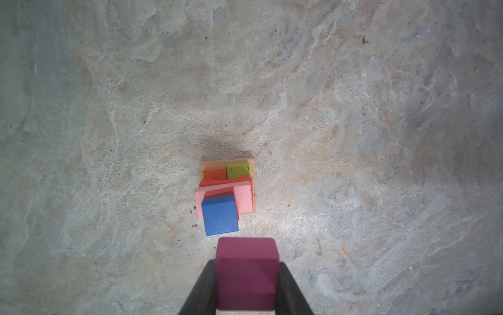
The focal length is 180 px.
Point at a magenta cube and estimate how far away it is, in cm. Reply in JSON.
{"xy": [247, 260], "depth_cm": 7.6}
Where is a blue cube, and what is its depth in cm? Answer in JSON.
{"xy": [219, 207], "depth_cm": 15.3}
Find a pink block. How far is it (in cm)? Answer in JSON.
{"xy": [241, 187], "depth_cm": 18.2}
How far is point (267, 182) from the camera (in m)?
0.26
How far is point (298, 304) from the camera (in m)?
0.07
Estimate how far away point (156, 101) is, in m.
0.24
